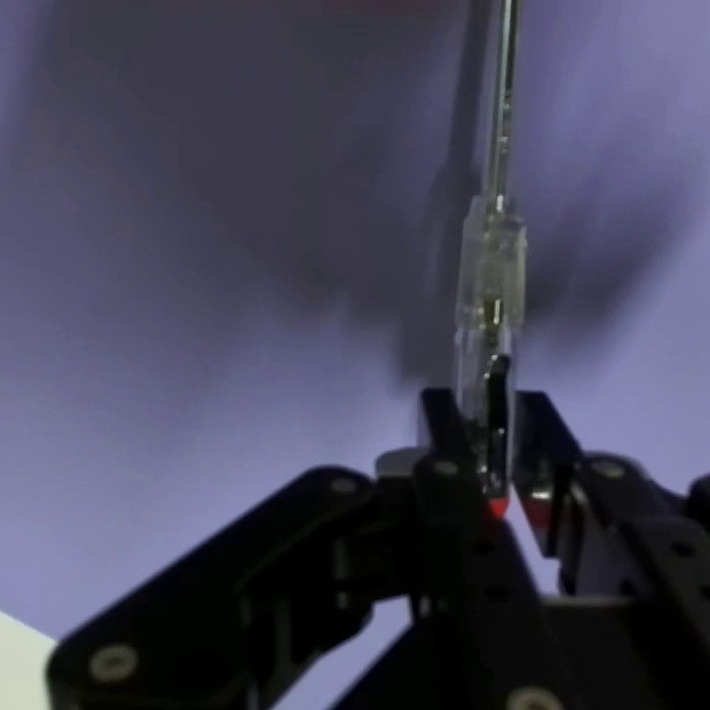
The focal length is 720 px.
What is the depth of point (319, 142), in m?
0.178
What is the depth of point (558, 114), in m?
0.178
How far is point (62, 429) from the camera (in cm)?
20.2
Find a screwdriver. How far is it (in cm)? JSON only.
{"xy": [492, 249], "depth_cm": 16.4}
